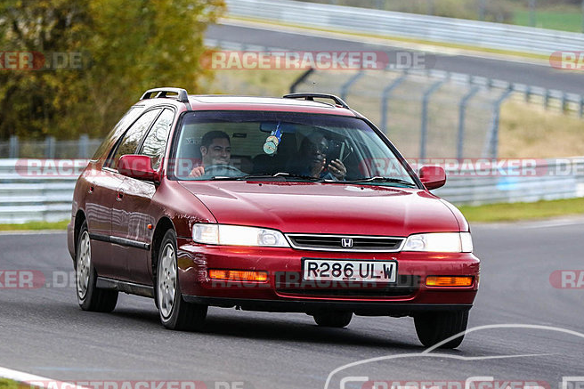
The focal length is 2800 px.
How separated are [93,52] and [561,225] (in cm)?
1421

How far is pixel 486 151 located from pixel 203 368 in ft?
169

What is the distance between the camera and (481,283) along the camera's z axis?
101 feet

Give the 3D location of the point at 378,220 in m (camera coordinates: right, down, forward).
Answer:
(0.52, 0.15, 16.64)

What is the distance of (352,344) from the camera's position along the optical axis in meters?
17.4

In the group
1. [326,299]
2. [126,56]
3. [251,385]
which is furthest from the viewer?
[126,56]

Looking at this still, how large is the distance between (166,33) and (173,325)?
46228 mm

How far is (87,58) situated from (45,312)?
130ft

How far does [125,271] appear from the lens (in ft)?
62.8

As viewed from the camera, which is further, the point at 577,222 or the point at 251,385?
the point at 577,222

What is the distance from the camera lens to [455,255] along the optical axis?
17.0 m

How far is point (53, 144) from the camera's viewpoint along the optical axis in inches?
1784

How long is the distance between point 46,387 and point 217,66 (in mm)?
60004

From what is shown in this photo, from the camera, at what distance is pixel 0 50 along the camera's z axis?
53.8m

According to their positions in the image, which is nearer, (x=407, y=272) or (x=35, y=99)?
(x=407, y=272)

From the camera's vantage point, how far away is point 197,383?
12.9 m

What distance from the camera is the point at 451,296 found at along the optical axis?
55.6 ft

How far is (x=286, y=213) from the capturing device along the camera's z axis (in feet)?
54.2

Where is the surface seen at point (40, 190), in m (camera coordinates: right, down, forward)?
(-3.71, -0.07, 41.34)

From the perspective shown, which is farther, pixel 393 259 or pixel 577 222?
pixel 577 222

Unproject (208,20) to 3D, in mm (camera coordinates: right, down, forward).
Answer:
(-1974, -4138, 66450)

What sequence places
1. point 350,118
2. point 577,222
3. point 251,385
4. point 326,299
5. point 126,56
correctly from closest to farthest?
point 251,385, point 326,299, point 350,118, point 577,222, point 126,56

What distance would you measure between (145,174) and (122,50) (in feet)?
137
